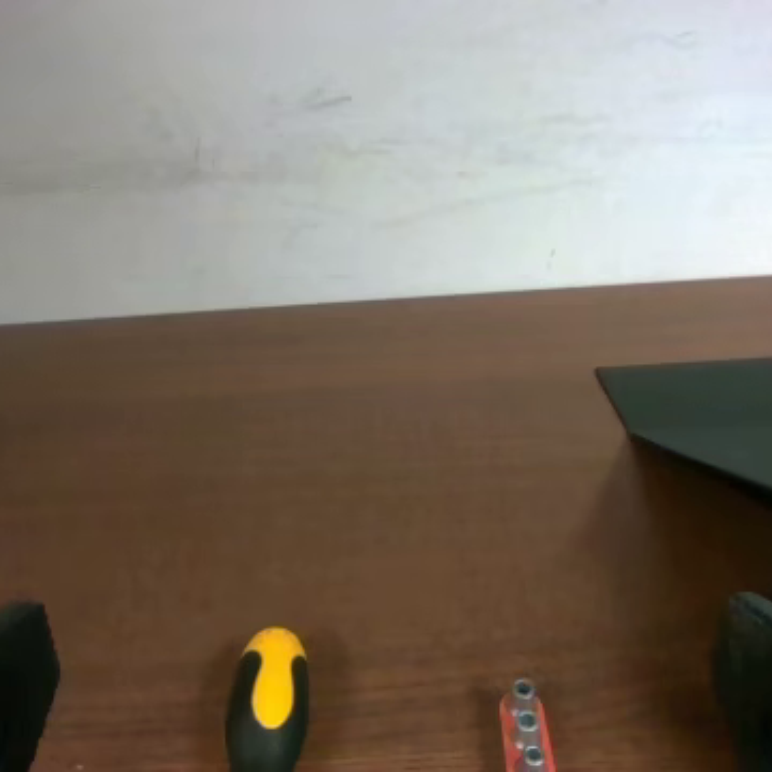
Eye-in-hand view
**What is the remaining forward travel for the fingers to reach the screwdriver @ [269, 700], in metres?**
Around 0.102 m forward.

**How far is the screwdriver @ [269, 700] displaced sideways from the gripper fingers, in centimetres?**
It's 4.1 cm left.

